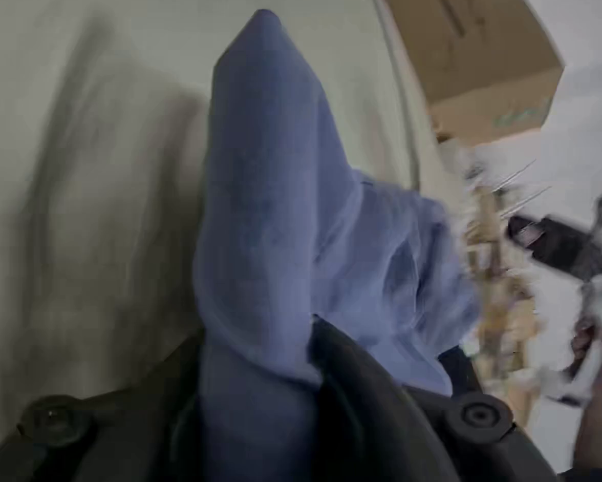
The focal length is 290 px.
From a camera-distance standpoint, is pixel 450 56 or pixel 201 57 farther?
pixel 450 56

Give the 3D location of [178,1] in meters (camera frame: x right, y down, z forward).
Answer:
(-0.047, -0.094, 0.081)

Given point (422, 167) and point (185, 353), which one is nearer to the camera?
point (185, 353)

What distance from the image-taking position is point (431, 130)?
682 millimetres

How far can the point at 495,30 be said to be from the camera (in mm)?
614

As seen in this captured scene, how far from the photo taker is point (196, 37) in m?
0.090

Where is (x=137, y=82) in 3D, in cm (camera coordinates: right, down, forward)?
(-5.1, -4.8, 7.1)

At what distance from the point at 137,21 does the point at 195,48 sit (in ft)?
0.087

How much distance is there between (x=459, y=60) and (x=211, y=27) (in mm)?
919

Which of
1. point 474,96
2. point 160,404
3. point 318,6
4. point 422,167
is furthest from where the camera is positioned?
point 474,96

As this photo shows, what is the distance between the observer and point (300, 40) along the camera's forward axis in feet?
0.526

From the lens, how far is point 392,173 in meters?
0.281

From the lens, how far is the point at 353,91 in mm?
227

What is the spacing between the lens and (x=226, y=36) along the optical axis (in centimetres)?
10.3

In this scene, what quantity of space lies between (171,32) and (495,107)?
102.1 cm

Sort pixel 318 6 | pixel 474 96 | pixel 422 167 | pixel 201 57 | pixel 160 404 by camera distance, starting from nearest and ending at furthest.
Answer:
pixel 160 404
pixel 201 57
pixel 318 6
pixel 422 167
pixel 474 96

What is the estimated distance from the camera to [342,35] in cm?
23.0

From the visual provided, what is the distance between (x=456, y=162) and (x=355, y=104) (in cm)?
92.8

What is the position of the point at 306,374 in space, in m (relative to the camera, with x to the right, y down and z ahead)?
(0.002, 0.037, 0.076)

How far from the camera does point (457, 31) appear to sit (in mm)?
684

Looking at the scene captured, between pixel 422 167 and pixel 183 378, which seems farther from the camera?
pixel 422 167

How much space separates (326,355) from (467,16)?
42.58 inches

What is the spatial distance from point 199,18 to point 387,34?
0.526 meters
